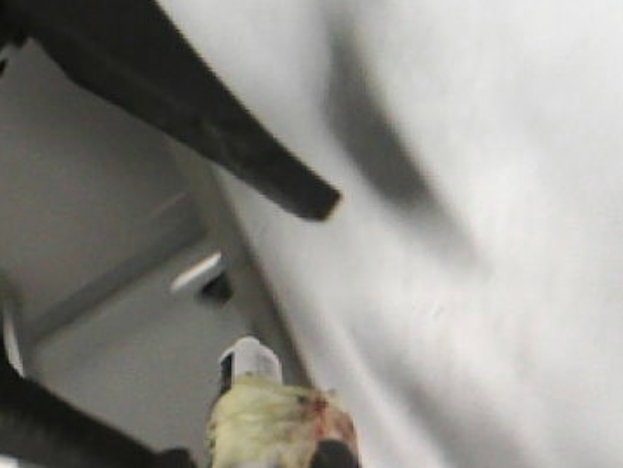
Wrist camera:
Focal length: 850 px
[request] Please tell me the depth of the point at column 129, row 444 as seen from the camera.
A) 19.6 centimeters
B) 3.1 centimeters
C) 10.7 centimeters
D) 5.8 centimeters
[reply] A) 19.6 centimeters
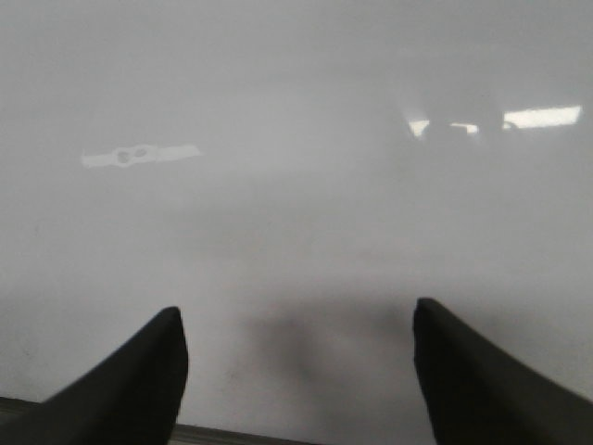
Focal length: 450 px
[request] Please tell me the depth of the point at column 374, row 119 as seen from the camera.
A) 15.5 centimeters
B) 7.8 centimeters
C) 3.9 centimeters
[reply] A) 15.5 centimeters
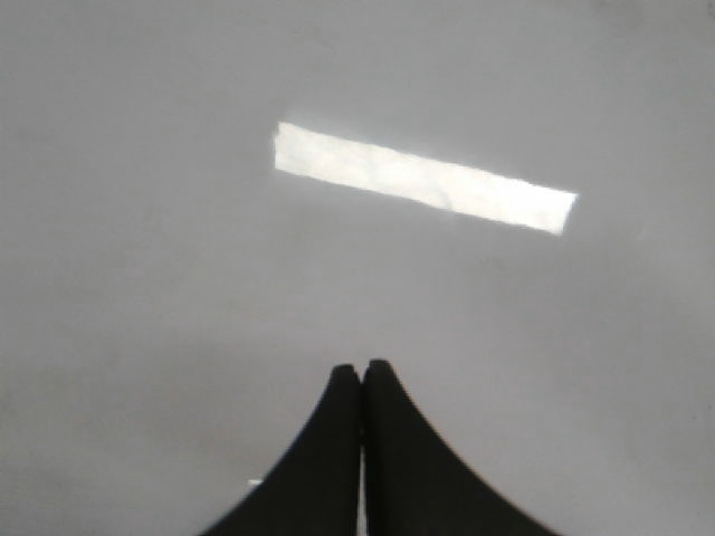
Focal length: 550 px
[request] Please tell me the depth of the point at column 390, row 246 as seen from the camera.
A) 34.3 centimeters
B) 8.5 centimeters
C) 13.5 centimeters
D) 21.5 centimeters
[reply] D) 21.5 centimeters
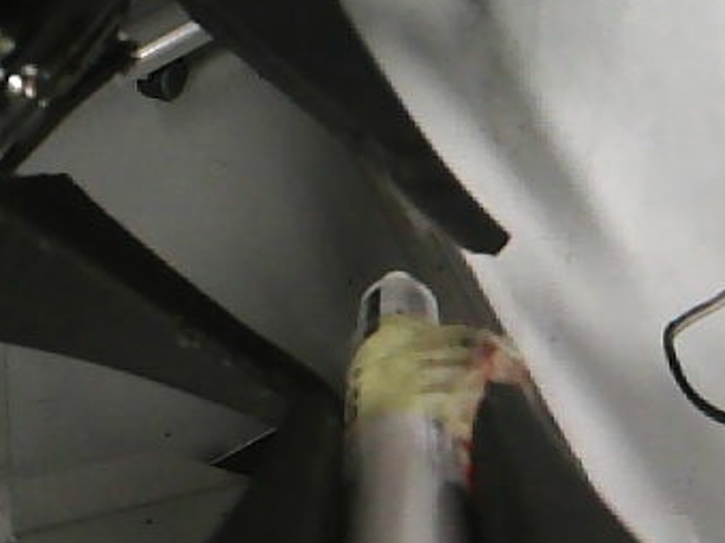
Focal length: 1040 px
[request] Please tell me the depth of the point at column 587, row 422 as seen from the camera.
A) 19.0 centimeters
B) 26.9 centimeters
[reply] B) 26.9 centimeters
